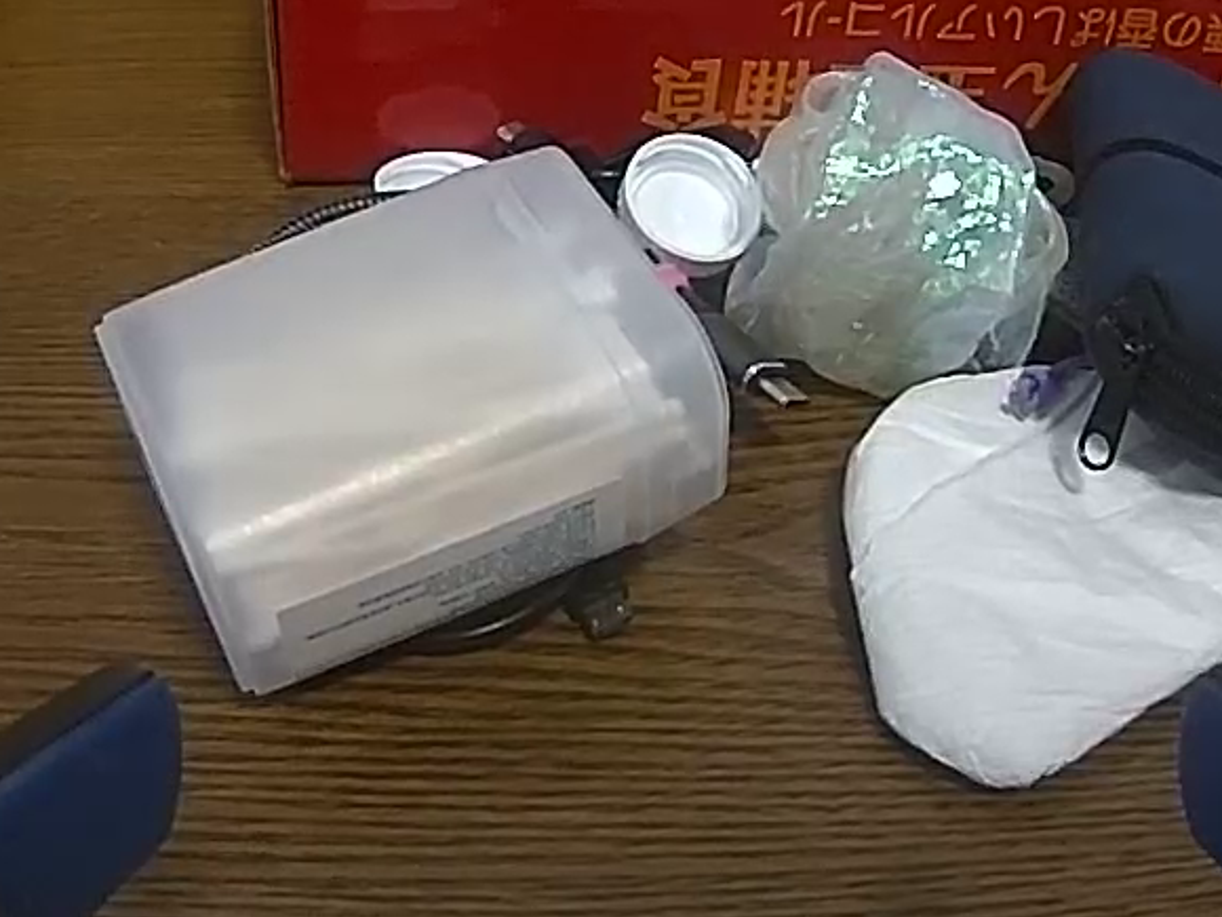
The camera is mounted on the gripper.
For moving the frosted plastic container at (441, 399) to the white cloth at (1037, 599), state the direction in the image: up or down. Down
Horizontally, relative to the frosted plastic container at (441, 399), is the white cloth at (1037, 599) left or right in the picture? Right
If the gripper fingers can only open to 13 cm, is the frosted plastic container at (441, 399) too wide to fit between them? No
